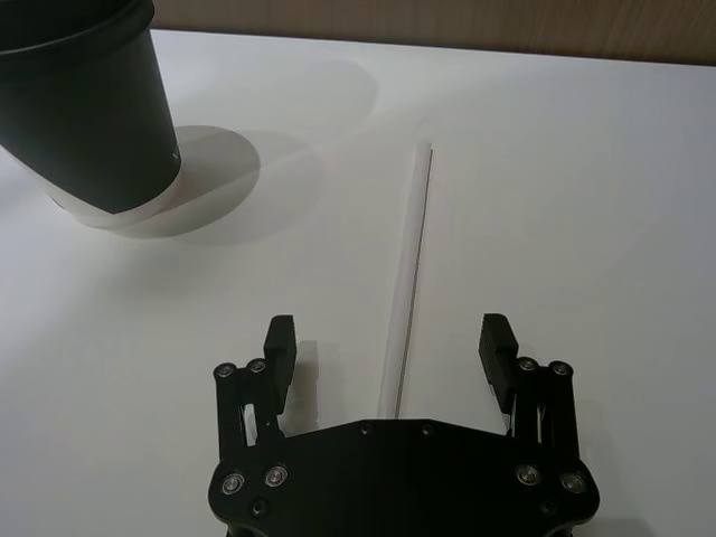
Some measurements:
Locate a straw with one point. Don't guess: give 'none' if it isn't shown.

(406, 269)

